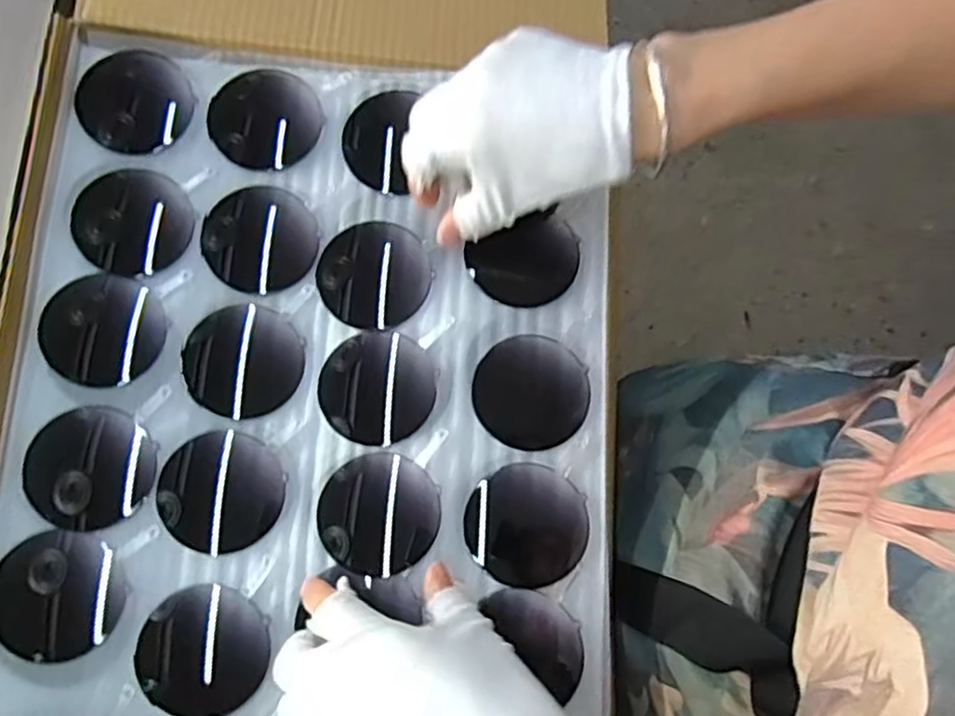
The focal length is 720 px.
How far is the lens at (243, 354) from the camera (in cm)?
40.0
